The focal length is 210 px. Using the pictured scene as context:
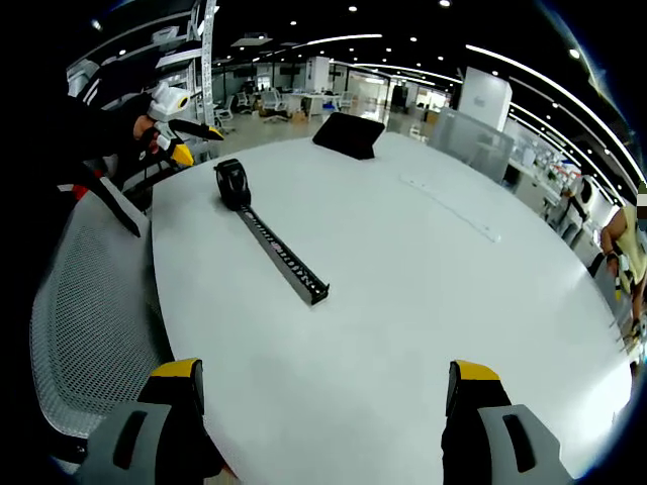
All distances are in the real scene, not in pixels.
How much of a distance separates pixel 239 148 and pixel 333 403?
330.0 cm

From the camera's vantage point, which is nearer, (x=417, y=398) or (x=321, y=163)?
(x=417, y=398)

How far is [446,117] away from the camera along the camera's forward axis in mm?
879

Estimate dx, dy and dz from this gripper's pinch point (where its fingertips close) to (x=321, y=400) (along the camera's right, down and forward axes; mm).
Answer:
(-8, 73, 45)

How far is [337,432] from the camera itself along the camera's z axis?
147 millimetres

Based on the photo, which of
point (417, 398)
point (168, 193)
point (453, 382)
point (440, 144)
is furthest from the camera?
point (440, 144)

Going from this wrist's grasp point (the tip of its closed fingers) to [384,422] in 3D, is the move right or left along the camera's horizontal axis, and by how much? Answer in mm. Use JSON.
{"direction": "right", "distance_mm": 52}

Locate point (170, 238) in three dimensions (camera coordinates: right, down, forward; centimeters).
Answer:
(-27.8, -3.4, 30.9)

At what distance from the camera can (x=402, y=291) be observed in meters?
0.269

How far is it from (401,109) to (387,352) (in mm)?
6305

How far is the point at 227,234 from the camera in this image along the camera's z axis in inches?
12.68

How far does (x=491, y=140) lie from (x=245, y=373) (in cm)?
133.3

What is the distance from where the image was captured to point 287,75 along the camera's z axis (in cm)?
399.5

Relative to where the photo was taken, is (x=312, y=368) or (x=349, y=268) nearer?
(x=312, y=368)

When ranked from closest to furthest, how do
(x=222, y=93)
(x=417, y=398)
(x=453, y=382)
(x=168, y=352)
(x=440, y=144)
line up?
(x=453, y=382) → (x=417, y=398) → (x=168, y=352) → (x=440, y=144) → (x=222, y=93)

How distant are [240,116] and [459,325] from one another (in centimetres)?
557.1

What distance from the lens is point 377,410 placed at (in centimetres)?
16.4

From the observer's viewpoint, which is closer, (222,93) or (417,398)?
(417,398)

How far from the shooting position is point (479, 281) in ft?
0.945

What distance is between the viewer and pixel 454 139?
0.900m

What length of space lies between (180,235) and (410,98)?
6.351 meters

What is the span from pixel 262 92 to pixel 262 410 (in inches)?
223.67

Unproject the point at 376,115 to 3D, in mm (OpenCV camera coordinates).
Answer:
(1217, -3434, 4243)

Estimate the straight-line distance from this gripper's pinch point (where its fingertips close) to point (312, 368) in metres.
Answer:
0.085

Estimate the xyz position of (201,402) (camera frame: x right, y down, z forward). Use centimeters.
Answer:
(-5.1, 5.9, 6.2)

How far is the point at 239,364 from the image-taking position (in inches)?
7.37

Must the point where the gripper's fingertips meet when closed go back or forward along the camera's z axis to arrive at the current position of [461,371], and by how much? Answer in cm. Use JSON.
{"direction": "back", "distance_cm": 5.7}
